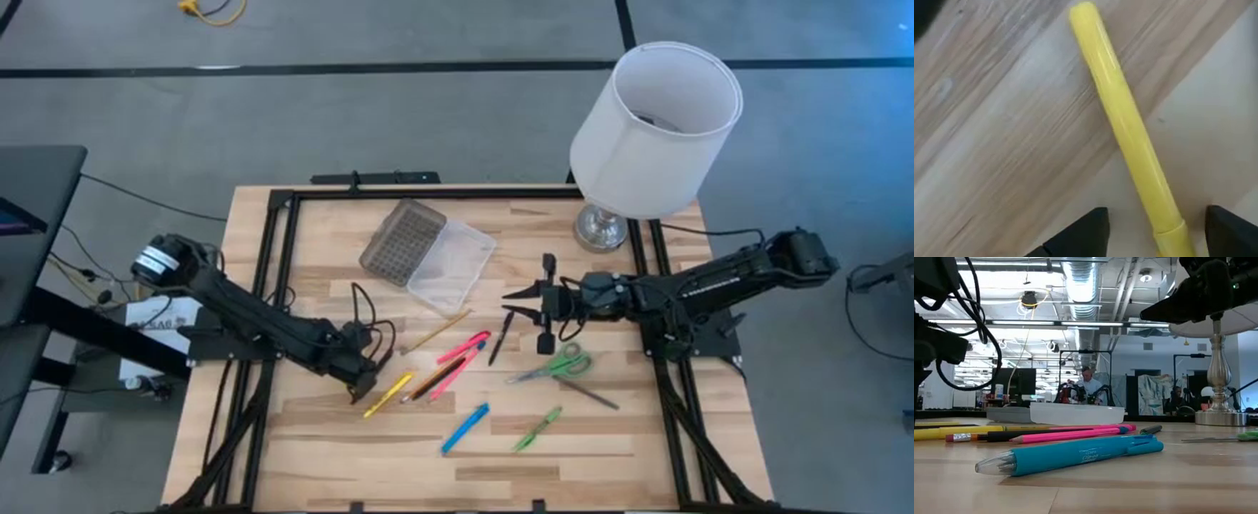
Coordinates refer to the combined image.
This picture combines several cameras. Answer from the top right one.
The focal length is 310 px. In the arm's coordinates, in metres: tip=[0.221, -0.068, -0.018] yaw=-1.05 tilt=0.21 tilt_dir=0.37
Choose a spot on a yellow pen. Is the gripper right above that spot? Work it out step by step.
Yellow pen: at (1137, 155)
Spot straight below the gripper: (1157, 222)
Gap right in the picture ≈ -0.008 m
Gap up in the picture ≈ 0.024 m
Picture right, in the arm's axes = (cos(yaw), sin(yaw)) = (cos(-1.05), sin(-1.05)) = (0.498, -0.867)
Picture up, in the arm's axes = (-sin(yaw), cos(yaw)) = (0.867, 0.498)
Move = gap right * picture right + gap up * picture up = -0.008 * (0.498, -0.867) + 0.024 * (0.867, 0.498) = (0.017, 0.019) m
New position = tip + move = (0.221, -0.068) + (0.017, 0.019) = (0.238, -0.049) m
Distance to move = sqrt(0.017^2 + 0.019^2) = 0.025 m
Lined up (within 0.02 m)? 0.025 >= 0.02, so no
